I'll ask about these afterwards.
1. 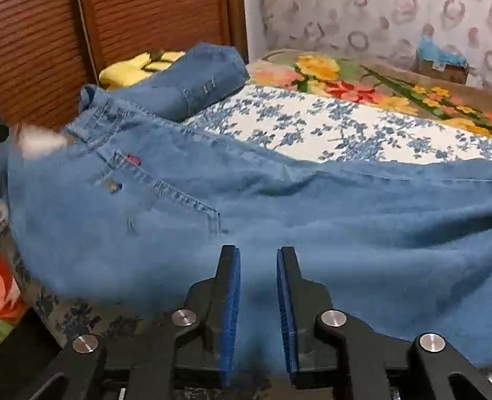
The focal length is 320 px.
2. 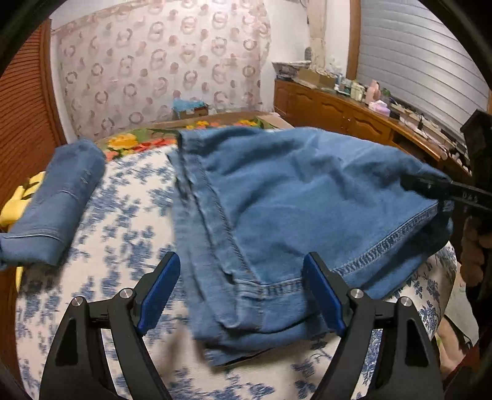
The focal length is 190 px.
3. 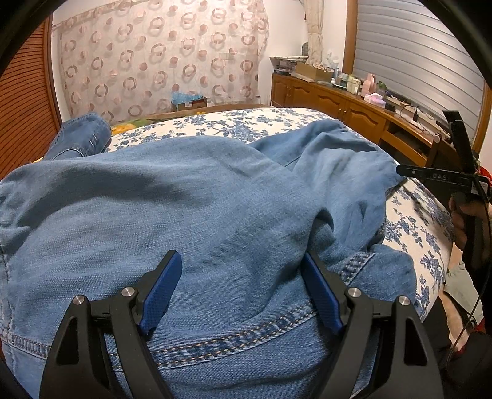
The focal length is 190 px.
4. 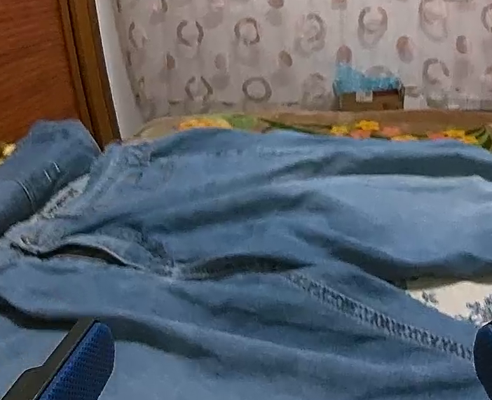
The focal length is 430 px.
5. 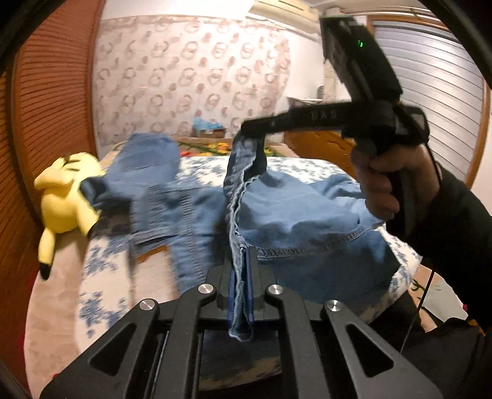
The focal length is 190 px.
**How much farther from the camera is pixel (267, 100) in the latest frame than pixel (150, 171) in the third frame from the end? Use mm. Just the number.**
1806

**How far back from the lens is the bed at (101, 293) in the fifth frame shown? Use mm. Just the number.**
156

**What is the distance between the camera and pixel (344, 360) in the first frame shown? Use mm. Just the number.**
68

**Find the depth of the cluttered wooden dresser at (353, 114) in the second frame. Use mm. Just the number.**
1088

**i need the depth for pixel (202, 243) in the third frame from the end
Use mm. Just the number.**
124

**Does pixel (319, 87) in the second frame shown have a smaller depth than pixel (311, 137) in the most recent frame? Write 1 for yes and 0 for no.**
1

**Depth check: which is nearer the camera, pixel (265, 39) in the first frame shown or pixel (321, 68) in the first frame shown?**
pixel (321, 68) in the first frame shown

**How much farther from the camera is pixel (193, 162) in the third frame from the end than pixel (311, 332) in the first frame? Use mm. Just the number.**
76

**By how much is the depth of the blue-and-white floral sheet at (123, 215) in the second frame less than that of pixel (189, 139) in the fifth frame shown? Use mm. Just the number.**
1191

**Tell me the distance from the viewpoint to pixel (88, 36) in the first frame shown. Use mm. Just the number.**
852

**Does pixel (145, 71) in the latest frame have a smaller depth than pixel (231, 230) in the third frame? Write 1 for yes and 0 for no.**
0

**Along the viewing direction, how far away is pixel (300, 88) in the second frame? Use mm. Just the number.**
1487

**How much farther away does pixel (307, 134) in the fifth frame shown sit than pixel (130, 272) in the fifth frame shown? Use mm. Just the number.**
1657

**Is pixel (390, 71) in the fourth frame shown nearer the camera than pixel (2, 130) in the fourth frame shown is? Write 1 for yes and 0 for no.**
0

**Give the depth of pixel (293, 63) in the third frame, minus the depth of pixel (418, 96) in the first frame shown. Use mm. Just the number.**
320

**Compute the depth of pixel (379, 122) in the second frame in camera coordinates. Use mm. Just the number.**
922

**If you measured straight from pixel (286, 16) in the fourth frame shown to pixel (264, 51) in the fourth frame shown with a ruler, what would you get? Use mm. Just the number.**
206

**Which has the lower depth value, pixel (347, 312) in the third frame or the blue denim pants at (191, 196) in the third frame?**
pixel (347, 312) in the third frame

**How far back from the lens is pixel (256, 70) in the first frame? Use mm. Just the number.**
1333

